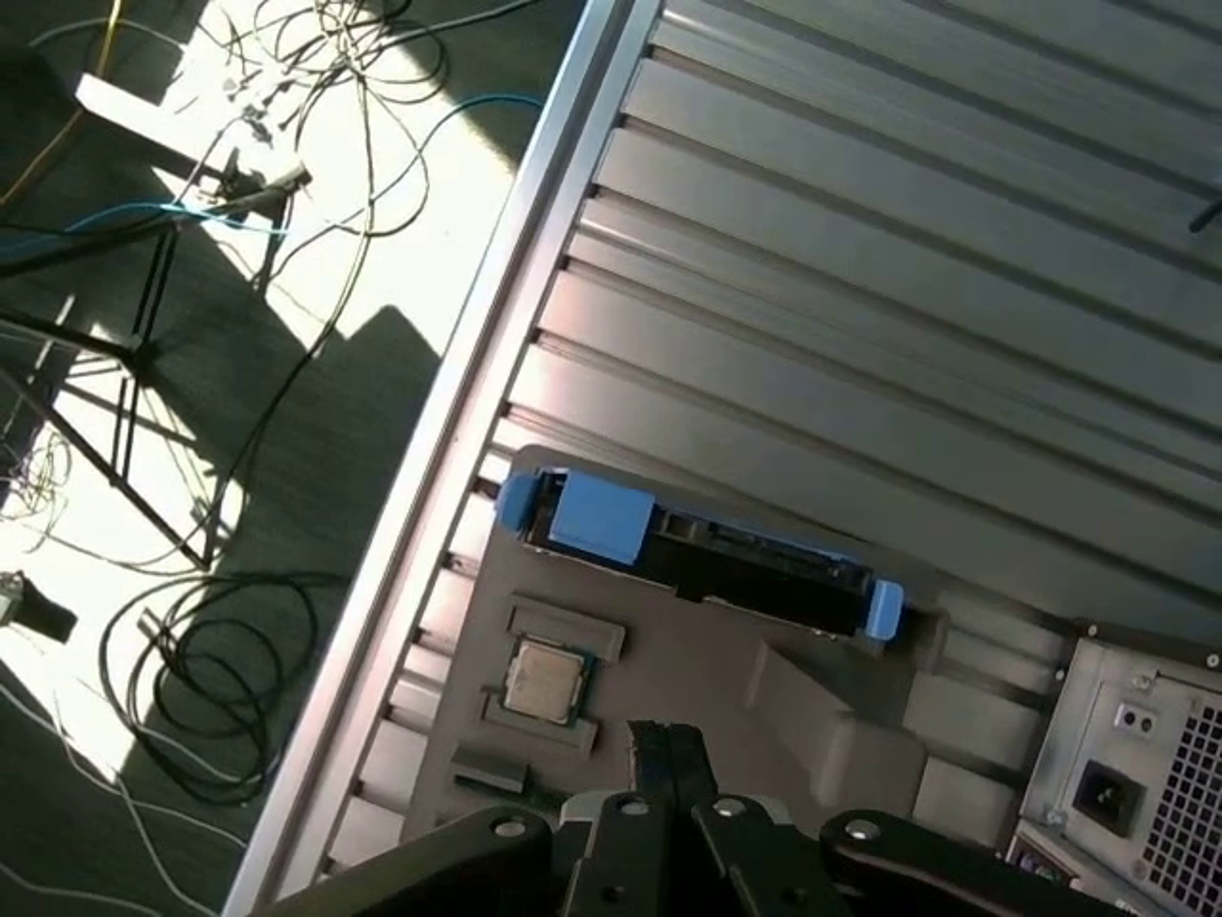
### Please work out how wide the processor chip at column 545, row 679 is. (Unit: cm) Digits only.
3.5

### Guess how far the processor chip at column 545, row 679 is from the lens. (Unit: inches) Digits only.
13.8

